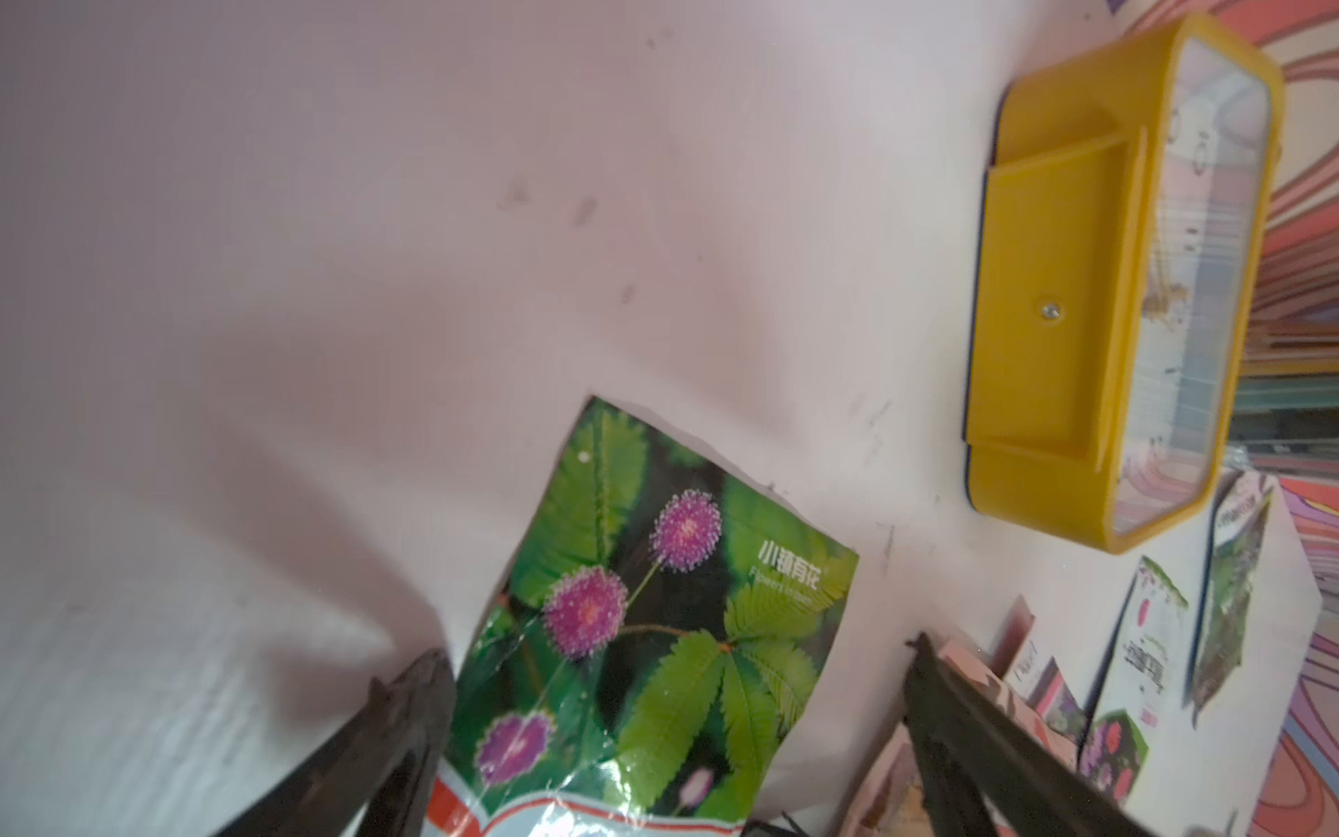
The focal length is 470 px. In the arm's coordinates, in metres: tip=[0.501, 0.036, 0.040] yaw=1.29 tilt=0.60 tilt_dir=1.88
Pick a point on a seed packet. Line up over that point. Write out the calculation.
Seed packet: at (639, 672)
Where the gripper would land: (627, 620)
Offset right in the picture ≈ 0.003 m
Offset up in the picture ≈ -0.014 m
Picture right, in the arm's axes = (cos(yaw), sin(yaw)) = (cos(1.29), sin(1.29)) = (0.277, 0.961)
Picture up, in the arm's axes = (-sin(yaw), cos(yaw)) = (-0.961, 0.277)
Move = offset right × picture right + offset up × picture up = 0.003 × (0.277, 0.961) + (-0.014) × (-0.961, 0.277) = (0.014, -0.001) m
Target = tip + move = (0.501, 0.036) + (0.014, -0.001) = (0.515, 0.035) m
Length of the move = √(0.014² + (-0.001)²) = 0.014 m
Lined up before moving (within 0.02 m)? 0.014 < 0.02, so yes
